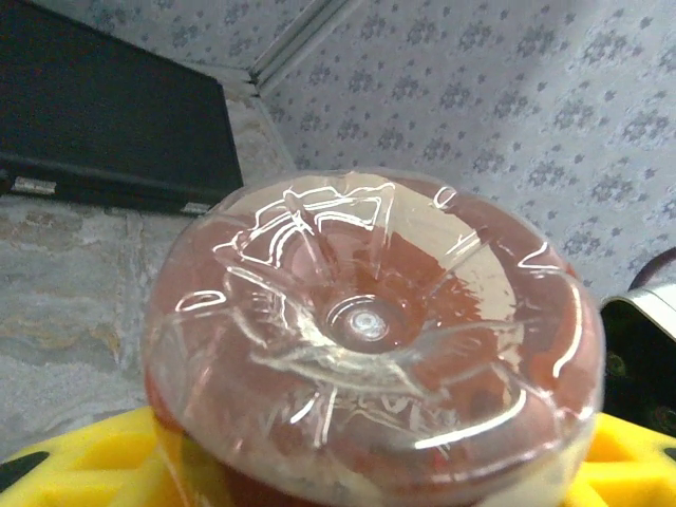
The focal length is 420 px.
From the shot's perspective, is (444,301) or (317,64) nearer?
(444,301)

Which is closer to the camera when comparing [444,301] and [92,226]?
[444,301]

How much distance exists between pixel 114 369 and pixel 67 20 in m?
0.38

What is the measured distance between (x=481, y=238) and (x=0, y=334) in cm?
43.5

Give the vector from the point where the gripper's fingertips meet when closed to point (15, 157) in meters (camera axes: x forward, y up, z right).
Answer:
(0.268, 0.120, -0.291)

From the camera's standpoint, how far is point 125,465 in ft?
0.23

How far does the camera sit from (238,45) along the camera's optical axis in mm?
712

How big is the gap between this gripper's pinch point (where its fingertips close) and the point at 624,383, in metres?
0.09

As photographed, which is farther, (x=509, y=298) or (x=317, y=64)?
(x=317, y=64)

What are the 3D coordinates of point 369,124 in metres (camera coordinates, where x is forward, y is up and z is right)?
(0.739, 0.232, 0.046)

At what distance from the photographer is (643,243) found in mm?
566

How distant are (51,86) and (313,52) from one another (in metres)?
0.47

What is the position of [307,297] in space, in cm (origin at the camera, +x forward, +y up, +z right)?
(7.6, -0.8, -0.6)

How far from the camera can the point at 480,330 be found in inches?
2.73

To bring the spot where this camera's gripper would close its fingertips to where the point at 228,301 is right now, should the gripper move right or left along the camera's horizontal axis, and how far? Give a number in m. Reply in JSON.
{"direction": "left", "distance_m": 0.020}

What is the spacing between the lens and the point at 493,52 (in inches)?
23.79

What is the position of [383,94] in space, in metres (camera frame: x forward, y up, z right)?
(0.709, 0.274, 0.070)

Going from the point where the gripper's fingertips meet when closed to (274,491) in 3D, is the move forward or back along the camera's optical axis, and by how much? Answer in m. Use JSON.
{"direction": "back", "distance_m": 0.041}

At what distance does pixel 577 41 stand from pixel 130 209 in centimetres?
61.3

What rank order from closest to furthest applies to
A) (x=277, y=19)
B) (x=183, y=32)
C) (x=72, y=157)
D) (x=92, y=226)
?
(x=72, y=157), (x=92, y=226), (x=183, y=32), (x=277, y=19)

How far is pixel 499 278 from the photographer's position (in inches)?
3.00

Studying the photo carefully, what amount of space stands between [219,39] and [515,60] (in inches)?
18.34

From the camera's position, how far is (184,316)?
0.214ft

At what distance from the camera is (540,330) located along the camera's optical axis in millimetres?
68

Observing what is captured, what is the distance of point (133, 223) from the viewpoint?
0.49 meters

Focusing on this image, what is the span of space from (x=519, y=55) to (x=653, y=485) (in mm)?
653

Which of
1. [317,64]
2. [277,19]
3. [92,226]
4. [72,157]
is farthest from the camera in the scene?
[317,64]
